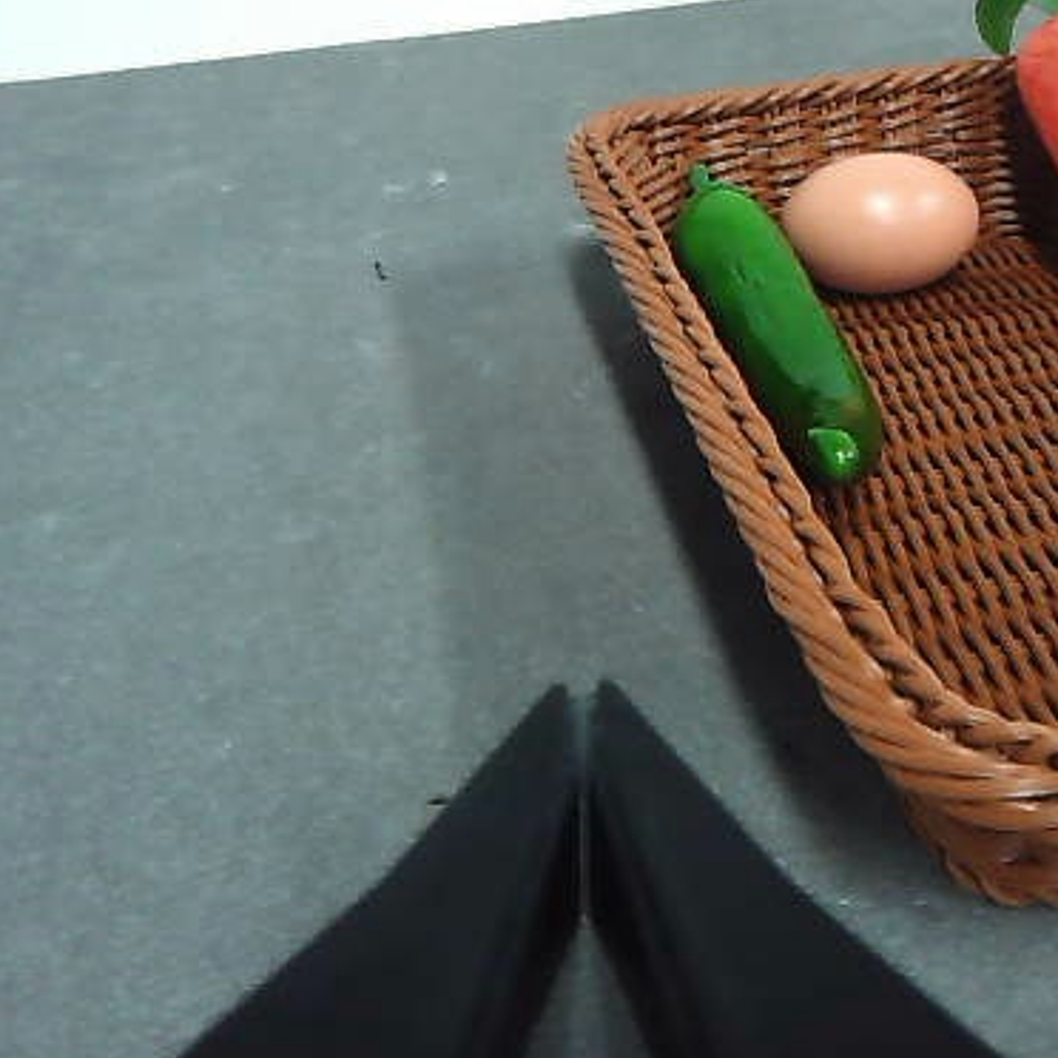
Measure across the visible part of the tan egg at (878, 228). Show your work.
True size ≈ 4.2 cm
Edge pixels: (878, 155), (878, 291)
Apparent size = 291 − 155 = 136 px
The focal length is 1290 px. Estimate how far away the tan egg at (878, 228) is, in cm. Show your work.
Distance = focal length × true size / apparent size = 1290 × 4.2 / 136 = 39.8 cm
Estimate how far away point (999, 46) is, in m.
0.462
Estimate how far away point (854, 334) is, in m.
0.394
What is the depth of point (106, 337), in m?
0.449
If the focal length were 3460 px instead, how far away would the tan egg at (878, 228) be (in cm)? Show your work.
Distance = focal length × true size / apparent size = 3460 × 4.2 / 136 = 106.9 cm
